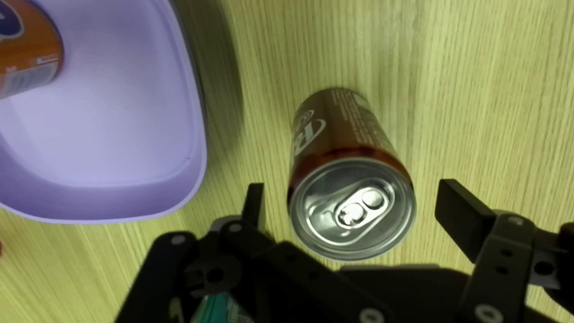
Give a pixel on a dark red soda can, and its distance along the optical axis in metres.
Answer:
[345,121], 0.162 metres

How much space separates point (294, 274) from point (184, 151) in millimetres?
184

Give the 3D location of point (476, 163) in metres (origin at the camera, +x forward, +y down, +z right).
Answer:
(0.243, 0.004, 0.138)

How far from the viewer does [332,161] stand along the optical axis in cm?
13.4

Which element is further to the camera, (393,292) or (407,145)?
(407,145)

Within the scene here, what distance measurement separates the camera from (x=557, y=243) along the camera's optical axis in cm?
10.8

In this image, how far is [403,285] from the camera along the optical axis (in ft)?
0.284

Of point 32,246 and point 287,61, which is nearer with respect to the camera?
point 287,61

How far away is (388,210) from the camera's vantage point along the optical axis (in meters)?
0.141

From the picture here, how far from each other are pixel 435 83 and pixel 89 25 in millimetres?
227

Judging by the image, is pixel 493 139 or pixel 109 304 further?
pixel 109 304

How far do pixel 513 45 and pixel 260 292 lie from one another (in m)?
0.214

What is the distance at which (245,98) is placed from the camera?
0.747 ft

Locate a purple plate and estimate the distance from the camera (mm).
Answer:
(111,117), 235 mm

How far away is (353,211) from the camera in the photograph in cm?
14.2

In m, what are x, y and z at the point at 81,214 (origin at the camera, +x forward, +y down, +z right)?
(0.248, 0.043, -0.158)

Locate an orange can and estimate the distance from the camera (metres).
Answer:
(27,54), 0.183 metres

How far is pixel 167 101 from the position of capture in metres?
0.228

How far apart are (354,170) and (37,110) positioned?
234mm

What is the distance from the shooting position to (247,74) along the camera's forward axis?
22.0cm
